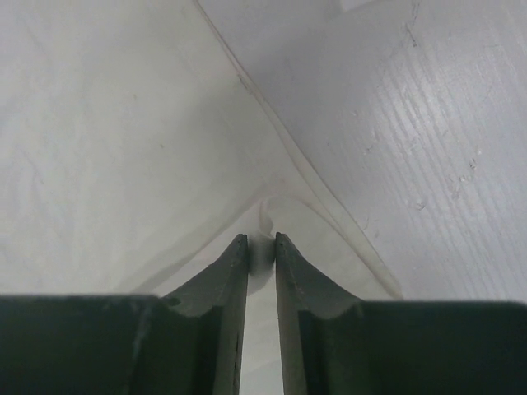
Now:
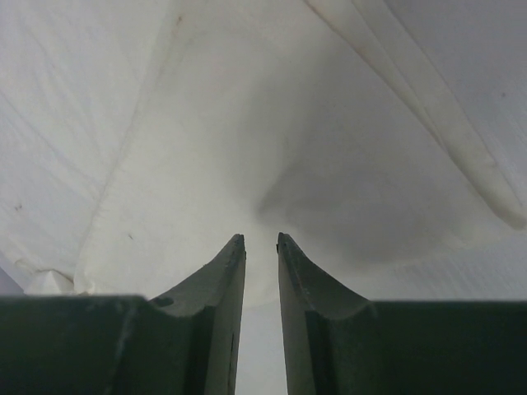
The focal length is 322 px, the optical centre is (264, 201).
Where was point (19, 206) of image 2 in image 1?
out of view
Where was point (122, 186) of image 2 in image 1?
hidden
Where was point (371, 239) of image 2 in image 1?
out of view
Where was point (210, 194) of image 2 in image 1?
hidden
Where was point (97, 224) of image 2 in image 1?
hidden
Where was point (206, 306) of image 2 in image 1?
on the gripper
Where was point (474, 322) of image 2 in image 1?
on the gripper
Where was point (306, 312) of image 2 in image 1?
on the gripper
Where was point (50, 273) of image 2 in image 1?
out of view
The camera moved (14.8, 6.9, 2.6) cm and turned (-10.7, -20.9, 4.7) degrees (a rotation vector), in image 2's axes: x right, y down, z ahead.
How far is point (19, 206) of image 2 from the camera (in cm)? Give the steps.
Match in image 1: out of view, so can't triangulate
Depth ≈ 37.7 cm
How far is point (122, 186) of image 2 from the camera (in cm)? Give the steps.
Match in image 1: hidden, so can't triangulate
Depth ≈ 22.4 cm
